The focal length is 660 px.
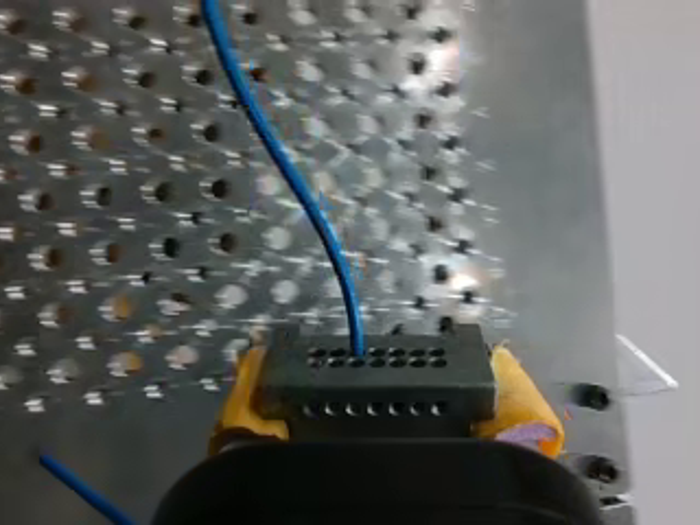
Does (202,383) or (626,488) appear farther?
(626,488)

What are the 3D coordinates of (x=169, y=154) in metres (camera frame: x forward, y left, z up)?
(0.237, 0.064, 0.038)

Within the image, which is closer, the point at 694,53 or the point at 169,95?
the point at 169,95

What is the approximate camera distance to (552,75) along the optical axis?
25.9 cm

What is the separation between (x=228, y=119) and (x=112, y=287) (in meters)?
0.073

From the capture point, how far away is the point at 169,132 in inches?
9.32

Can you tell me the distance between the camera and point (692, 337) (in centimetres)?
28.6

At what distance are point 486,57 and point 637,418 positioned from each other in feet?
0.552

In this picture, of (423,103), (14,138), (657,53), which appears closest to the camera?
(14,138)

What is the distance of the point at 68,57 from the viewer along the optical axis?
0.758ft

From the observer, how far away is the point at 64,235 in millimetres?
232

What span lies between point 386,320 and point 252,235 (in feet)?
0.195

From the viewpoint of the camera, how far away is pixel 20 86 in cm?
22.9

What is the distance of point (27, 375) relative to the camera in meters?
0.231

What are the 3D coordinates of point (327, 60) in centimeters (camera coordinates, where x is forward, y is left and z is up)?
(24.5, 0.8, 7.4)

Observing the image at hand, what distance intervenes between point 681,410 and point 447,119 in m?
0.167

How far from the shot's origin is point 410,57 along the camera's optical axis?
0.250m

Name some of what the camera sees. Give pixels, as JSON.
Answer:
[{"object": "black connector block", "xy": [375, 368]}, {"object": "blue cable", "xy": [281, 165]}]
